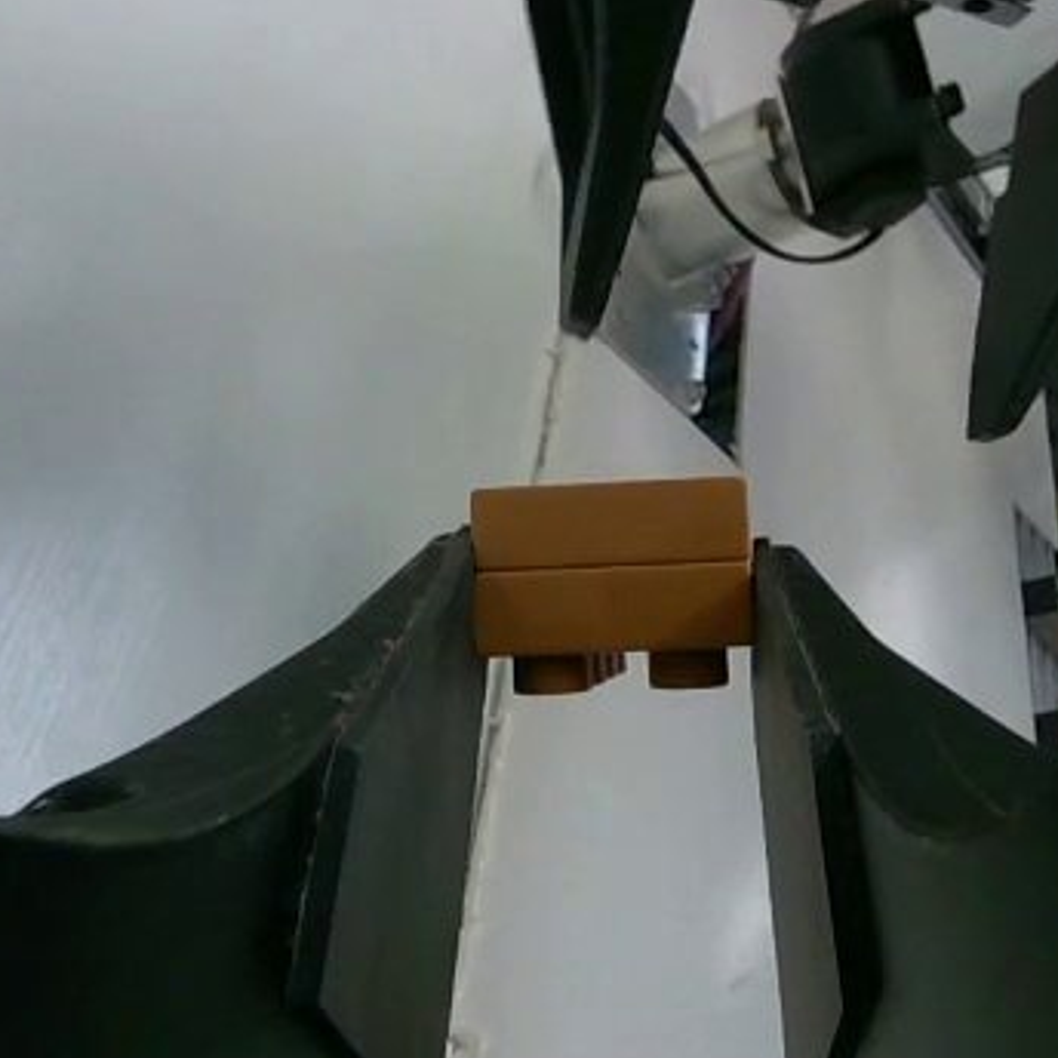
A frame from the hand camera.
wondering how long the brown lego brick at (638, 524) is 0.031 metres.
What is the distance between the camera and the brown lego brick at (638, 524)? 0.137 metres.
